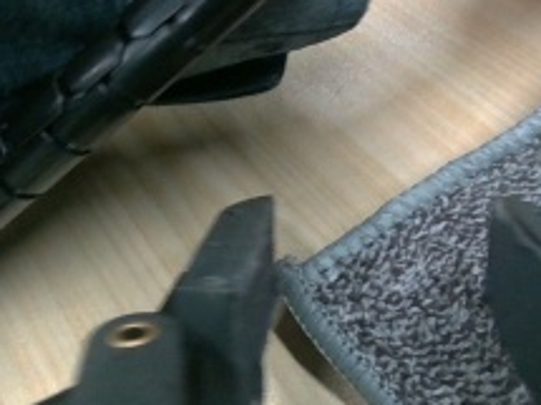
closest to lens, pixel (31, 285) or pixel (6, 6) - pixel (6, 6)
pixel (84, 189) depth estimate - 0.14 meters
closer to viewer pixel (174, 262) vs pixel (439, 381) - pixel (439, 381)
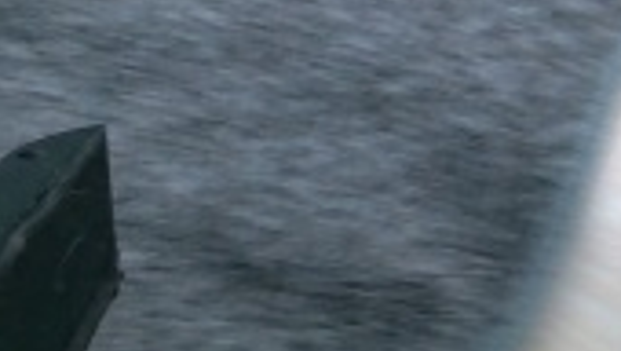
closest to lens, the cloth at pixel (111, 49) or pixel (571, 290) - pixel (571, 290)
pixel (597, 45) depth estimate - 0.18 meters
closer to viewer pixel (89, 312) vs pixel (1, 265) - pixel (1, 265)
